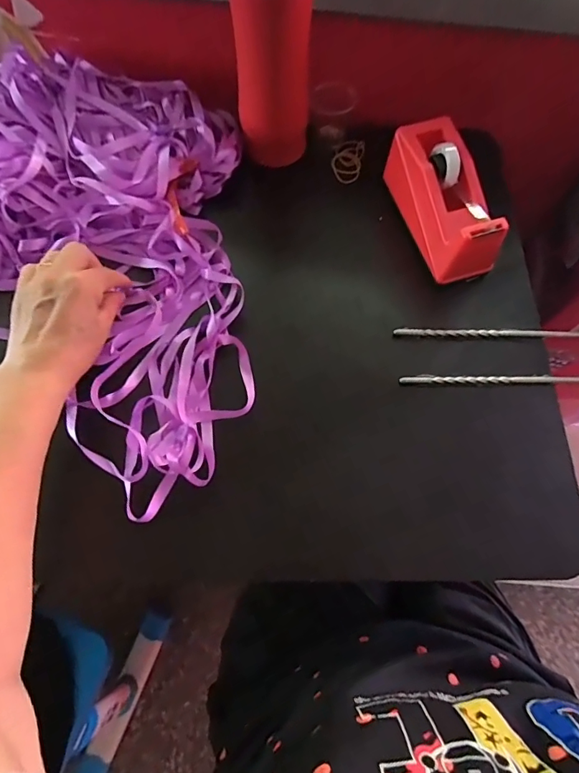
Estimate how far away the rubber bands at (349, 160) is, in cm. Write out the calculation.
Edges: (347, 141), (347, 184)
Real size ≈ 5.0 cm
Size in the image = 184 − 141 = 43 px
Focal length ≈ 450 px
Distance from the camera = focal length × real size ÷ size in the image = 450 × 5.0 ÷ 43 = 52.3 cm
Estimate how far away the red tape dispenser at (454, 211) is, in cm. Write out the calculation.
Edges: (406, 125), (483, 274)
Real size ≈ 16.3 cm
Size in the image = √((483 − 406)² + (274 − 125)²) = 168 px
Distance from the camera = focal length × real size ÷ size in the image = 450 × 16.3 ÷ 168 = 43.7 cm
